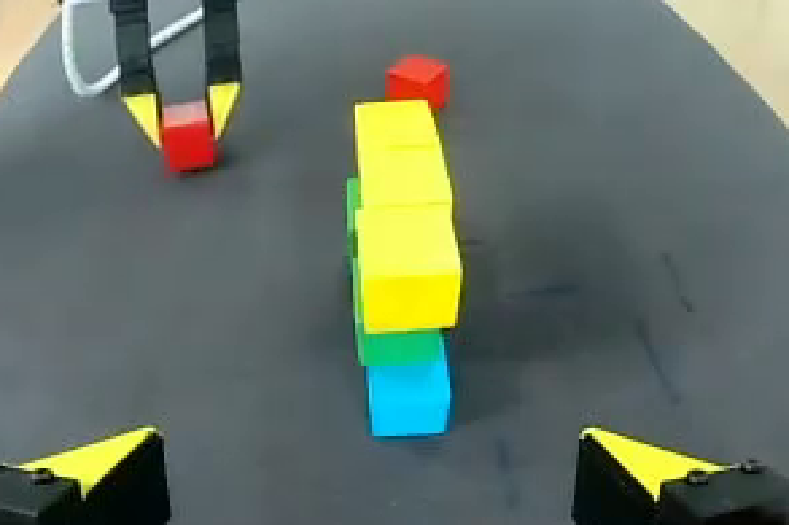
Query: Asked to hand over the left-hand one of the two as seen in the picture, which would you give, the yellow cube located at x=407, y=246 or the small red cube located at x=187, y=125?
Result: the small red cube
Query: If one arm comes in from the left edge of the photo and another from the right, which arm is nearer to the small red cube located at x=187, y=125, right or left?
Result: left
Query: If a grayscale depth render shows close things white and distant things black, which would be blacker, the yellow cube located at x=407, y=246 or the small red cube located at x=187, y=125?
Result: the small red cube
